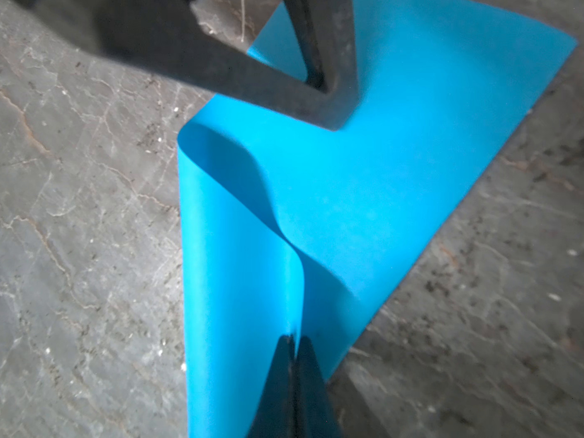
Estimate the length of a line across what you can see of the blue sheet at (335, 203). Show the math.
Real size ≈ 9.8 cm
Edge pixels: (205, 106), (413, 262)
Size in pixels = √((413 - 205)² + (262 - 106)²) = 260 px
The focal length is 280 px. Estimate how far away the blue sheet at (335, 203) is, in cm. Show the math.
Distance from the camera = focal length × real size / size in pixels = 280 × 9.8 / 260 = 10.6 cm
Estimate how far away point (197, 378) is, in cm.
10.0
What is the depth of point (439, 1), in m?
0.100
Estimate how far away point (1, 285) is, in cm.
14.1
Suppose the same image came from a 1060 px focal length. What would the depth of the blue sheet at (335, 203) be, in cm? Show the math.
Distance from the camera = focal length × real size / size in pixels = 1060 × 9.8 / 260 = 40.0 cm
